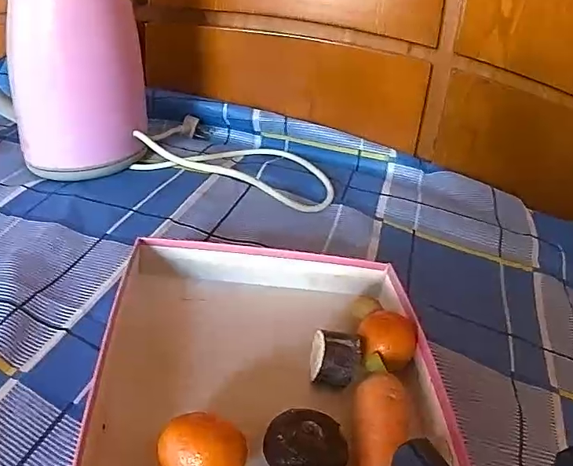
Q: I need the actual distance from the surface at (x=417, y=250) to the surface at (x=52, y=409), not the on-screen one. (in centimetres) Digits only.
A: 33.7
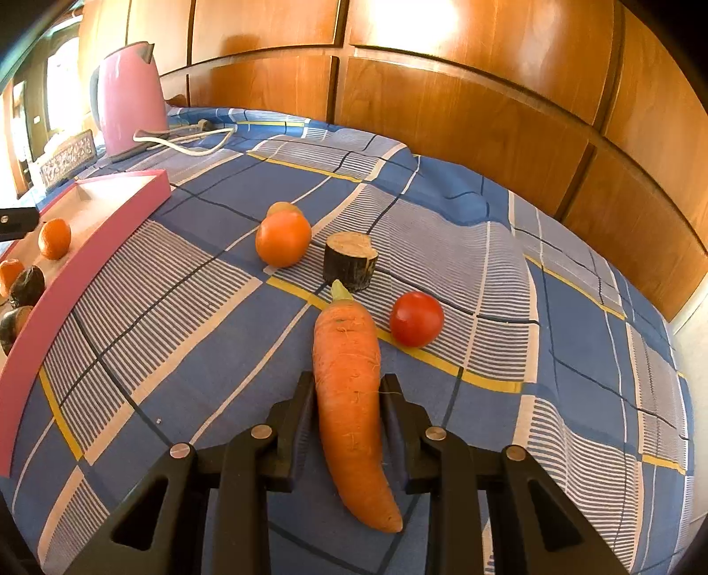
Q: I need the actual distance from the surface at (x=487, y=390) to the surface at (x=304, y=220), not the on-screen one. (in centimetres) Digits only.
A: 14.6
